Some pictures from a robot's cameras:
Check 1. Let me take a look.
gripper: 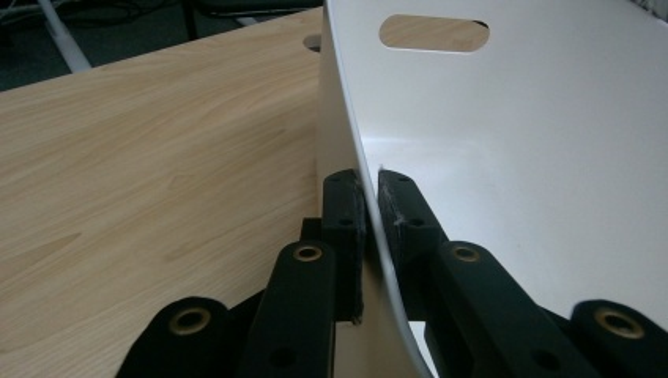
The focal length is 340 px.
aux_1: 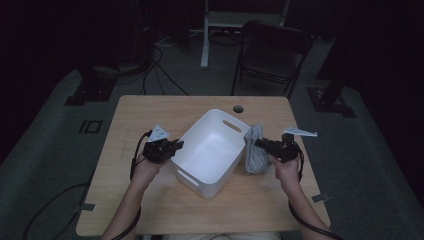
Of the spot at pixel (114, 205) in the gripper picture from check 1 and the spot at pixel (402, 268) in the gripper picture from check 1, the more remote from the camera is the spot at pixel (114, 205) in the gripper picture from check 1.
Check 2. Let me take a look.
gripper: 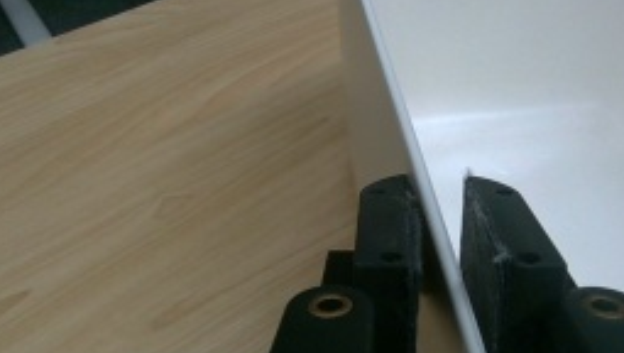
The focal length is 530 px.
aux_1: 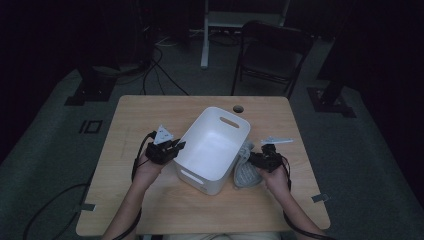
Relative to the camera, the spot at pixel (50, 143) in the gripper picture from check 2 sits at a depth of 329 millimeters.
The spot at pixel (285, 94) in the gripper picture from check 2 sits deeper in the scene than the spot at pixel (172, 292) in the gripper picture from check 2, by 92 millimeters.
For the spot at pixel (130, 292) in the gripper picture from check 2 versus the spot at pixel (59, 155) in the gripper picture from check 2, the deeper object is the spot at pixel (59, 155) in the gripper picture from check 2.
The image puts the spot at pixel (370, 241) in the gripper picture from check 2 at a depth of 83 millimeters.
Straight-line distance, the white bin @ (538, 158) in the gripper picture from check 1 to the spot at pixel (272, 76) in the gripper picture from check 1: 270 millimeters.
